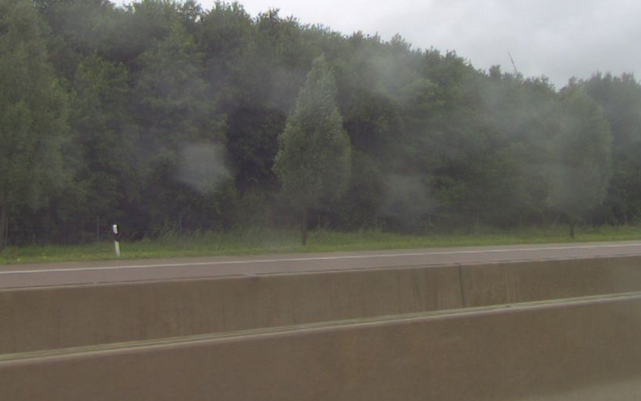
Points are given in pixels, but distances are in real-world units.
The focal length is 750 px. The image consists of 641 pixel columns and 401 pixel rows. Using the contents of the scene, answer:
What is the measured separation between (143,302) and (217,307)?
62cm

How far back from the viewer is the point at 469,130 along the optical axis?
61.9m

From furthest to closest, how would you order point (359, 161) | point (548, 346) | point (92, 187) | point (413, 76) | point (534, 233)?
1. point (413, 76)
2. point (359, 161)
3. point (92, 187)
4. point (534, 233)
5. point (548, 346)

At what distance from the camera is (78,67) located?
4216cm

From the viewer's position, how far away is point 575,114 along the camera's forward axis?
57.0 metres

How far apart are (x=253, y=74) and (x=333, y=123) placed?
1367cm

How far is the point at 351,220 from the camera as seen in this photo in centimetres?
5657

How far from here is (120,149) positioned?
4458cm

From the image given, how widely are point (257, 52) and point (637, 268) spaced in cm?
4399

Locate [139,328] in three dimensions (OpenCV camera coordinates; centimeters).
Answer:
(-132, 89, 530)

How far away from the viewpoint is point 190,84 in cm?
4842

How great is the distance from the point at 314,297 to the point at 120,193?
4512 centimetres

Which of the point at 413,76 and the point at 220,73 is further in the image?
the point at 413,76

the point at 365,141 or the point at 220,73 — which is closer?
the point at 220,73

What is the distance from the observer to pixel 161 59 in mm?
47140

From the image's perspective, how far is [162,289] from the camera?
216 inches

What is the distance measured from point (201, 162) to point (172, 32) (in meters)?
8.66

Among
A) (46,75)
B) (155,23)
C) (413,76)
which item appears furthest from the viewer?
(413,76)

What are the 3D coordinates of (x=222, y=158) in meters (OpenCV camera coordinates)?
(-6.96, -2.83, 52.05)

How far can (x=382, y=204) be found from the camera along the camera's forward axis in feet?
189

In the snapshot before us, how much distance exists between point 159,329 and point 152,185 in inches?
1696

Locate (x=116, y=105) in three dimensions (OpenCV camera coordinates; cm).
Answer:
(-1265, -565, 4485)
